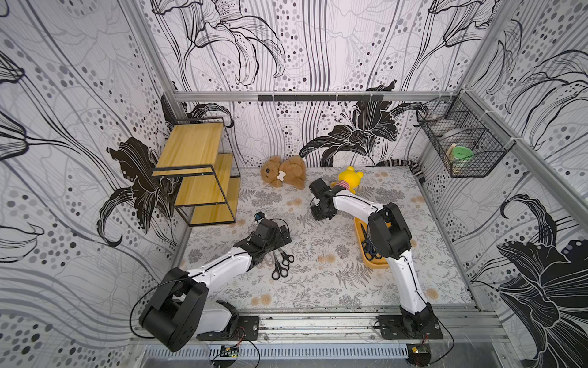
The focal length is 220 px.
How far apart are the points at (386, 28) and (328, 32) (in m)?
0.204
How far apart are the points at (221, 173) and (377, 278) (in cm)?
77.1
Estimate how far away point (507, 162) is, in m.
0.734
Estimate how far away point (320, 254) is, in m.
0.926
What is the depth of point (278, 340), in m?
0.736
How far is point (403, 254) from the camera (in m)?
0.613
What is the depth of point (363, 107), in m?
1.007
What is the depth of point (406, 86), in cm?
93.3
